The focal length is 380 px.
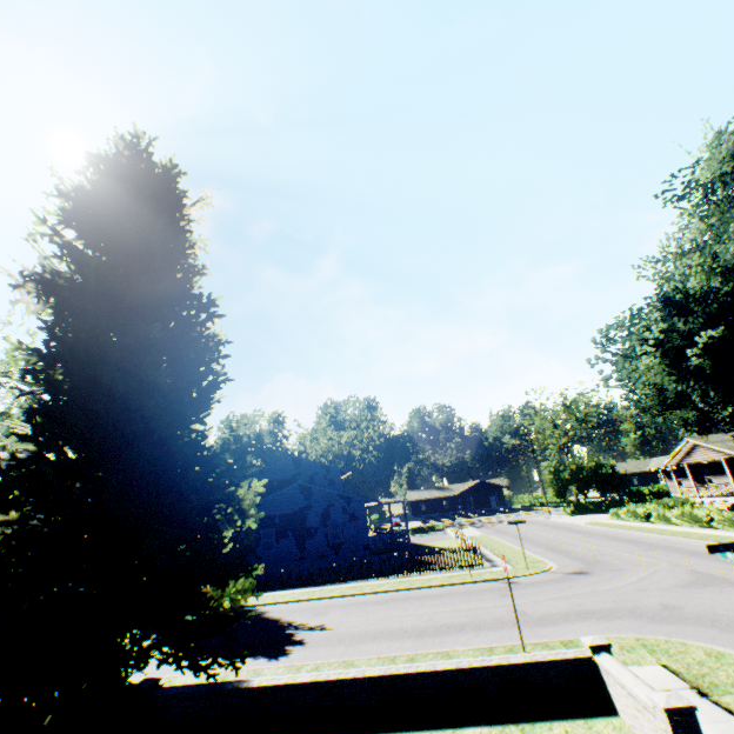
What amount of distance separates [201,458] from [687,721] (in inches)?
389

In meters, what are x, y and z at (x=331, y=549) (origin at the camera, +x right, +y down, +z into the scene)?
(-2.75, 13.88, 28.50)

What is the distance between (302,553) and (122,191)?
1014 inches

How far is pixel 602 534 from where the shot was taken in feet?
96.2

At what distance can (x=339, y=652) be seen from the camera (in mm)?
11794

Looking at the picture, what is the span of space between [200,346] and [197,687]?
780cm

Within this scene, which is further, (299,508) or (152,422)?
(299,508)

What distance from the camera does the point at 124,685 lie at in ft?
23.3

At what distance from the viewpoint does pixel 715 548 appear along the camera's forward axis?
7797 millimetres

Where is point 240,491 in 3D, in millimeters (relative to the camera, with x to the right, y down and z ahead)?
(-3291, 3225, 9740)

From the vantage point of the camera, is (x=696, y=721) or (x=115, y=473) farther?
(x=115, y=473)

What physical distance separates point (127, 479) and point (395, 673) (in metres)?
7.08

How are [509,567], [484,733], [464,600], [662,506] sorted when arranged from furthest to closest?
[662,506] > [509,567] > [464,600] > [484,733]

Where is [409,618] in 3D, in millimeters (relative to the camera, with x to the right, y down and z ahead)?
(1617, 9557, 14319)

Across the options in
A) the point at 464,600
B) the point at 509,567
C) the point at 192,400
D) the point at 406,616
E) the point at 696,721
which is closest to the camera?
the point at 696,721

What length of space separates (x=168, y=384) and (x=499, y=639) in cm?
1231

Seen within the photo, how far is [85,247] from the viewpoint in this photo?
9838 mm

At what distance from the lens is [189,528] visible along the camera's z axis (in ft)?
29.8

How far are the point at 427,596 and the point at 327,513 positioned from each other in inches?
536

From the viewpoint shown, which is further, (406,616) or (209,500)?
(406,616)

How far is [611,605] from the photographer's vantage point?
12.9m

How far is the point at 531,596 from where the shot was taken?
595 inches

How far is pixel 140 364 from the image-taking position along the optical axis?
9.14 m
